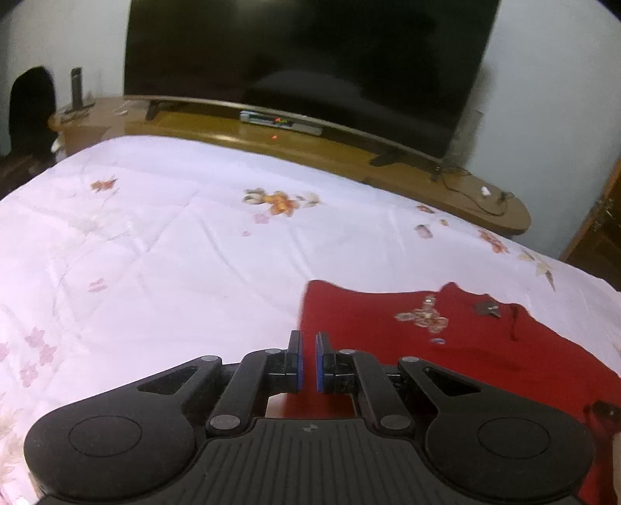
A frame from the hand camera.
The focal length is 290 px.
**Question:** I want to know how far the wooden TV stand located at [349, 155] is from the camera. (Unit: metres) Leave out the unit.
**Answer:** 0.821

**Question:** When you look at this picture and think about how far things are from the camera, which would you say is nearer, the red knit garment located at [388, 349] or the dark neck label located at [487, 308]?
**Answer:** red knit garment

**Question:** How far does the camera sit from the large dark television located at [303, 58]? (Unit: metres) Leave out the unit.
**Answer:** 0.692

